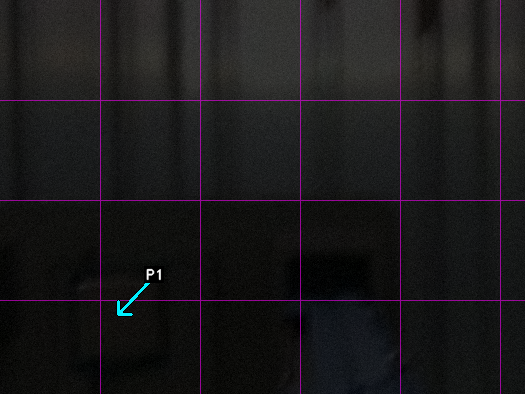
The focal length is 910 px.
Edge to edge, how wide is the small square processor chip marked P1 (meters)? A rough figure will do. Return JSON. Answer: {"estimate_m": 0.03}
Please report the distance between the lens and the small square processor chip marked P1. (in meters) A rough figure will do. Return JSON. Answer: {"estimate_m": 0.34}
